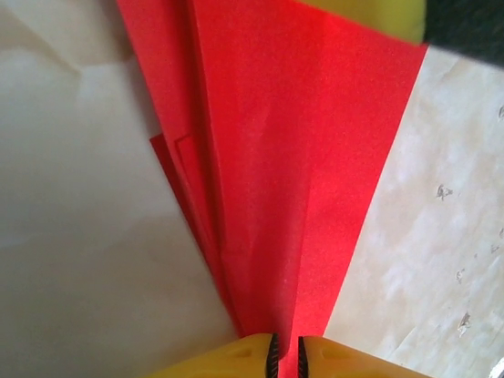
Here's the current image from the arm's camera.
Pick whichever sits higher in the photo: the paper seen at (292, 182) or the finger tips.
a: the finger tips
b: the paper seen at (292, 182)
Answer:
b
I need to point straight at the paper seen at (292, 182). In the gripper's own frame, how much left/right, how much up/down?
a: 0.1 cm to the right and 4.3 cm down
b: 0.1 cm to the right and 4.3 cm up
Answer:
b
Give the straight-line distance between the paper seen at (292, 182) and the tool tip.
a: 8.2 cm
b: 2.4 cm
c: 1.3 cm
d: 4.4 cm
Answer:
d
